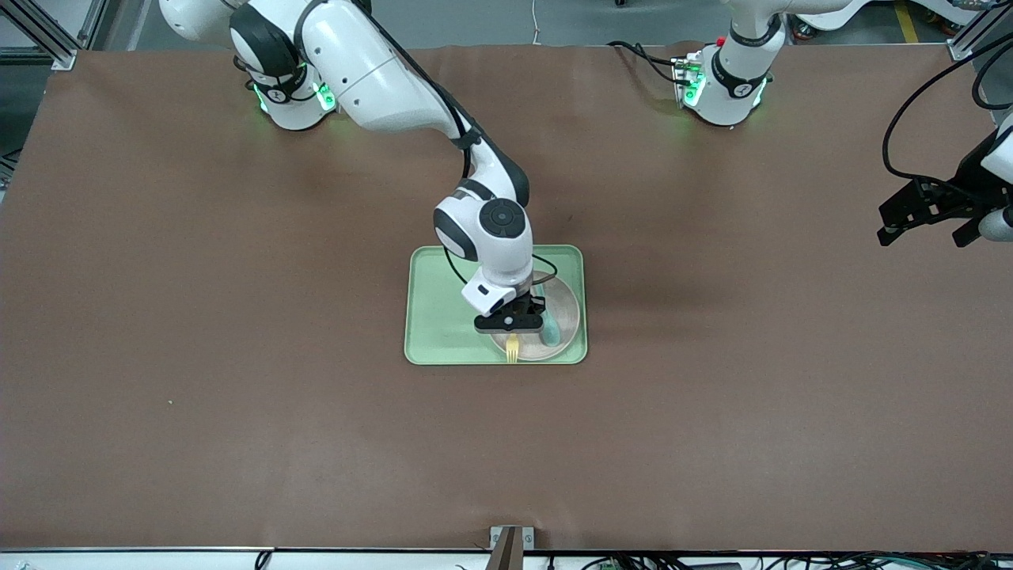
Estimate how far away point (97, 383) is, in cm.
108.5
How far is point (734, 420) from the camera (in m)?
1.04
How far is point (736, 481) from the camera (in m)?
0.99
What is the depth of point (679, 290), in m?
1.14
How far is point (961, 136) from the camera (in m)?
1.26
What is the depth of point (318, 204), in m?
1.23
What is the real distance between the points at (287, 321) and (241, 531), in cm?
41.5
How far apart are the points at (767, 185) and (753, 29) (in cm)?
35.6
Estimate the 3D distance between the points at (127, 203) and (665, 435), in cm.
132.5
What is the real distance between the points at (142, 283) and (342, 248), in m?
0.44
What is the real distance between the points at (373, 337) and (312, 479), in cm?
29.9
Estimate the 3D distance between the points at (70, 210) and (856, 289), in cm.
180.1
